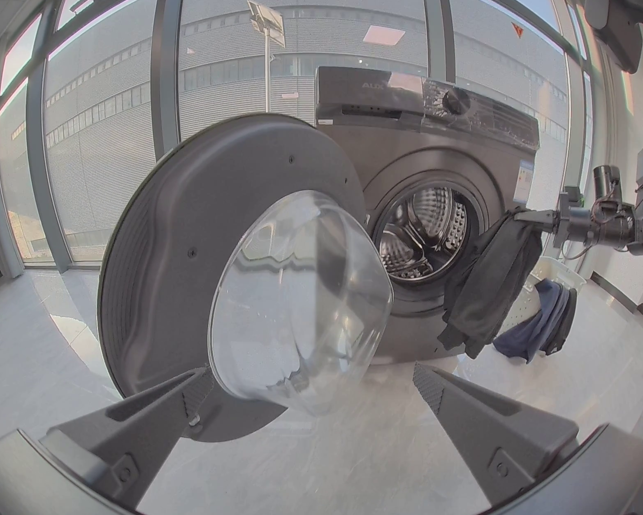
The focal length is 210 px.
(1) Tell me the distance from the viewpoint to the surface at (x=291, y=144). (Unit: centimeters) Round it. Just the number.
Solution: 19
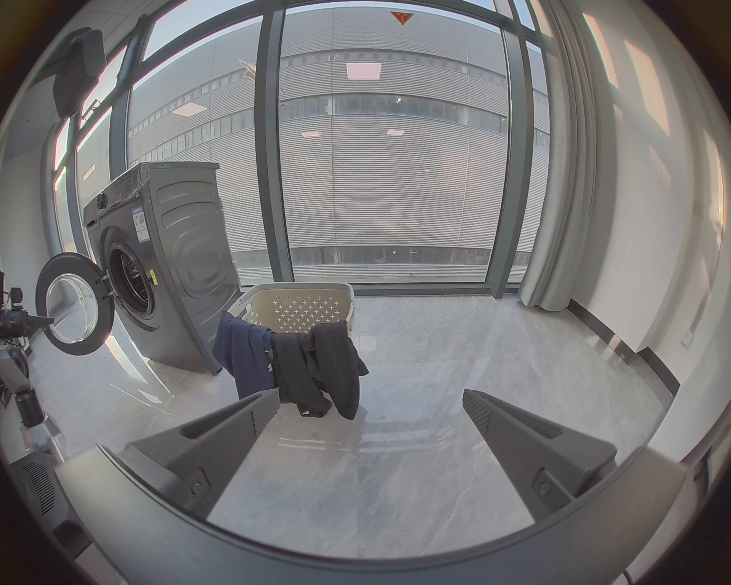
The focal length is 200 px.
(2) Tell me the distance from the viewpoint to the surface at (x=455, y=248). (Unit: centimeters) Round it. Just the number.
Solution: 128
